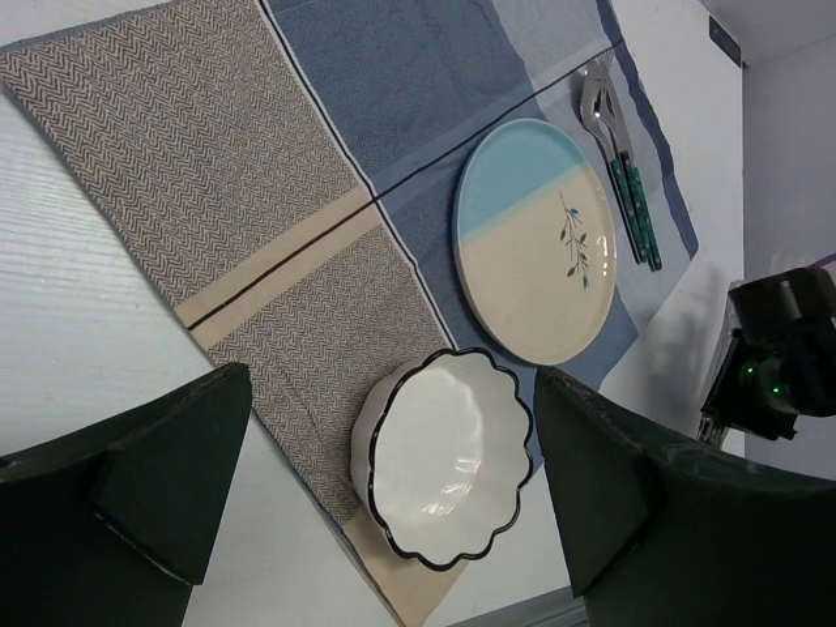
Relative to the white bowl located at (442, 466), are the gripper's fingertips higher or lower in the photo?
higher
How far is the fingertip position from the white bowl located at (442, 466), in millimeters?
238
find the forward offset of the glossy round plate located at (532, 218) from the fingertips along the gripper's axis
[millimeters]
261
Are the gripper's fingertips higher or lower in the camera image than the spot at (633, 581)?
higher
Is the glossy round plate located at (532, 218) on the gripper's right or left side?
right
